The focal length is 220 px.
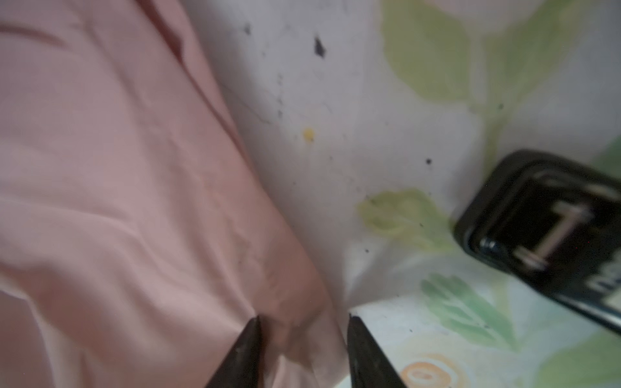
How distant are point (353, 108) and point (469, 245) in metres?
0.06

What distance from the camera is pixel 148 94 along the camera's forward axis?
0.252ft

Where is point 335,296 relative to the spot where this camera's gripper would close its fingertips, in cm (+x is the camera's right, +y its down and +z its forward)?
(1.6, -0.8, 1.3)

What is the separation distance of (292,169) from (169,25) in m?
0.06

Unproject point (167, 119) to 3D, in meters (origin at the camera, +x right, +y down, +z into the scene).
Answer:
(-0.050, -0.029, 0.080)

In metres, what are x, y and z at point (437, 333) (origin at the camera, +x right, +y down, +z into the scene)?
(0.062, 0.056, 0.101)

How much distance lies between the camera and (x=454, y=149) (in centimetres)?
7.4

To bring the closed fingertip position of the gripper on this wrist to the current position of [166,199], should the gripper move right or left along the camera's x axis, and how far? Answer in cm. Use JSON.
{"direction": "left", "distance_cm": 5.5}

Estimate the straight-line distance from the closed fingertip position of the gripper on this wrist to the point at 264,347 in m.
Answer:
0.02

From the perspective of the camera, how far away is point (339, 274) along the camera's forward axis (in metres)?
0.10

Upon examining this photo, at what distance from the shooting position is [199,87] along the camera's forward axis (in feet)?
0.26

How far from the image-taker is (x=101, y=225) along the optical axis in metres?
0.10

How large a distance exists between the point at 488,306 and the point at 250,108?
0.403 feet

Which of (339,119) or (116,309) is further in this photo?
(116,309)

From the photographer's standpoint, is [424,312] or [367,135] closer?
[367,135]

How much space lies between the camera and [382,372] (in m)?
0.06

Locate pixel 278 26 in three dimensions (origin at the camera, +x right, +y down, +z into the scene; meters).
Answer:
(-0.009, -0.056, 0.073)

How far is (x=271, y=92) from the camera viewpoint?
8.0 cm

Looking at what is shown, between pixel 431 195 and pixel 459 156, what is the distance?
0.01 metres

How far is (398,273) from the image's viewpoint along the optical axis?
9.5cm

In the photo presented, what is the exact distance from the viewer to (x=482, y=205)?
7.3cm

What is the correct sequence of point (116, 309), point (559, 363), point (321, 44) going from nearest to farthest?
point (321, 44), point (559, 363), point (116, 309)

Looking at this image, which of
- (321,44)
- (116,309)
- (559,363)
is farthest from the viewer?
(116,309)

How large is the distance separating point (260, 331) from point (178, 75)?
95 millimetres

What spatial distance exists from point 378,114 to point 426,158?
0.02m

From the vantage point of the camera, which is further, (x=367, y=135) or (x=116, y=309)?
(x=116, y=309)

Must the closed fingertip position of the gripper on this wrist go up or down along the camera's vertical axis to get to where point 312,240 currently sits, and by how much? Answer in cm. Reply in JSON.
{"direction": "up", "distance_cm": 3.5}
